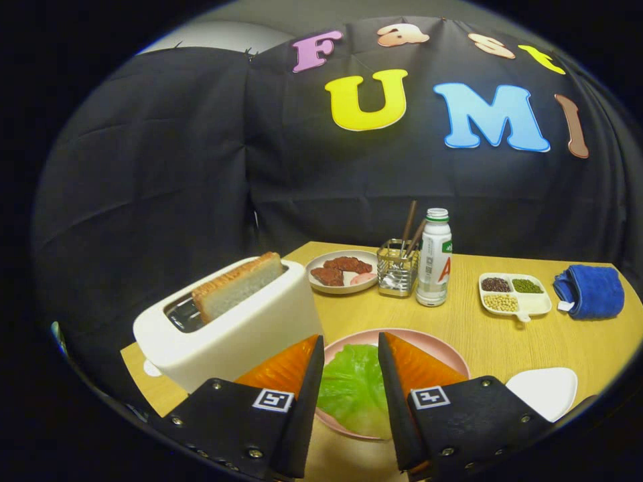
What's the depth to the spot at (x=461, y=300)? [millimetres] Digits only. 360
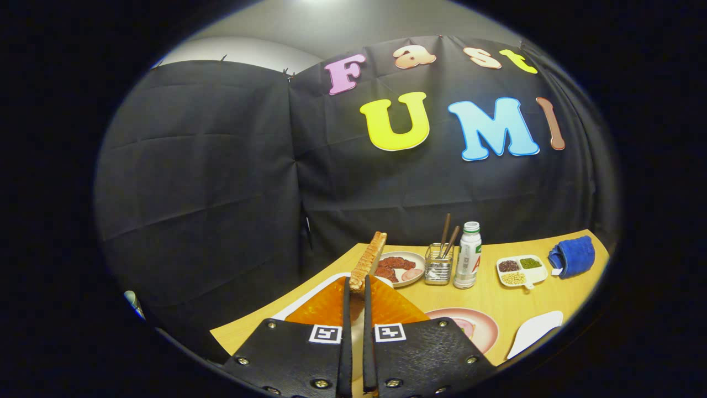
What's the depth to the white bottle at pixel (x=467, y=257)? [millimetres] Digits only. 354
